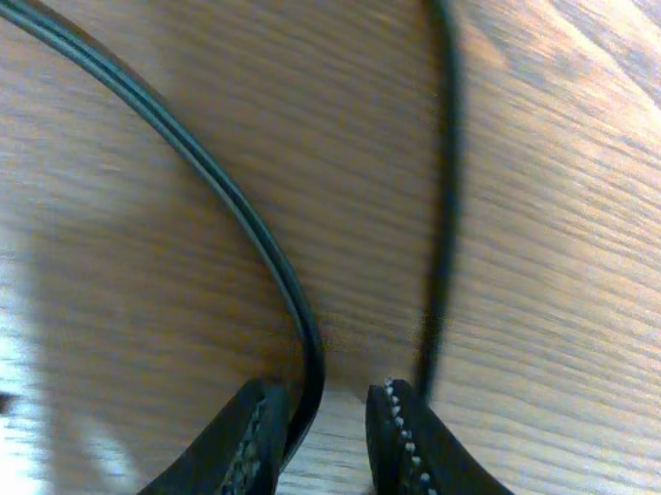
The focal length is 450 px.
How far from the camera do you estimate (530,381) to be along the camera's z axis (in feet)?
0.38

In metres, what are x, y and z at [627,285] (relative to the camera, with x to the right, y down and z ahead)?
(0.080, 0.010, 0.121)

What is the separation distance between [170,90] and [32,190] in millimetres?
32

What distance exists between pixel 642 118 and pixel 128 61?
0.406 feet

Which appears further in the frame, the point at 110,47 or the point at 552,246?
the point at 552,246

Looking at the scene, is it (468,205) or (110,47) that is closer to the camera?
(110,47)

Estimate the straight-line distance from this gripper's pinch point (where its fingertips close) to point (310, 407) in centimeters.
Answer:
0.7

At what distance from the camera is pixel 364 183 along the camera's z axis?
0.10 meters

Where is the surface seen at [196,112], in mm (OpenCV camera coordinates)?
(-27, -27, 88)

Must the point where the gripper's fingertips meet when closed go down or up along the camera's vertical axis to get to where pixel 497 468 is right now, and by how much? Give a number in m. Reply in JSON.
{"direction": "down", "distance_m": 0.024}

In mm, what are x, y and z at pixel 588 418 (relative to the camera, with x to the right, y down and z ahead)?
(71, 47, 123)

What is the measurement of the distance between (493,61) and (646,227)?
0.207 ft

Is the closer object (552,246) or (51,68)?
(51,68)

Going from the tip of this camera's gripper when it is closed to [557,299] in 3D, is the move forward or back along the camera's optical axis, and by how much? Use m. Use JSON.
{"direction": "forward", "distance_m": 0.020}

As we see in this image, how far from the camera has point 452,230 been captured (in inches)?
4.15

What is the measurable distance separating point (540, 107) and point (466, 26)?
0.03m

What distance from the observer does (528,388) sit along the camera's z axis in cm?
11.6

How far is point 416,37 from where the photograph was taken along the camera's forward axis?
9.8cm

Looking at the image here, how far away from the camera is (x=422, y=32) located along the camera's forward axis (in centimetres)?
9.8

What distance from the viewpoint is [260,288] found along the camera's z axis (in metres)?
0.10

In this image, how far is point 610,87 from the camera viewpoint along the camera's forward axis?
0.11 m

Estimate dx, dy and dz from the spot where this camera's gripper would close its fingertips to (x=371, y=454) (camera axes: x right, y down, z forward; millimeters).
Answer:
(11, 11, 2)

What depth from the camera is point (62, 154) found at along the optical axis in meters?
0.08

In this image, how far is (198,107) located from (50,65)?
2.7 centimetres

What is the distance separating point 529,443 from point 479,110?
0.286ft
